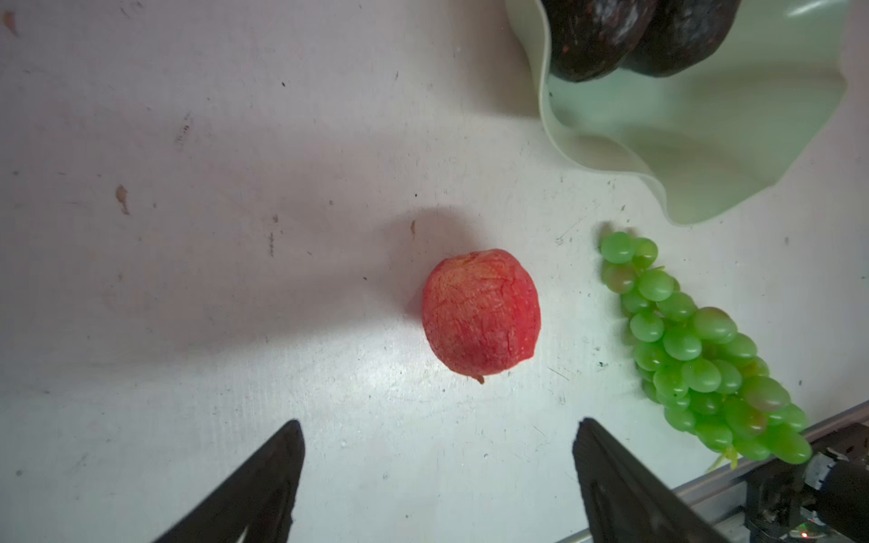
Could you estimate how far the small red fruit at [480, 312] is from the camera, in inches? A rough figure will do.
5

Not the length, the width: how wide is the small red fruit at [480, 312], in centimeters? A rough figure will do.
5

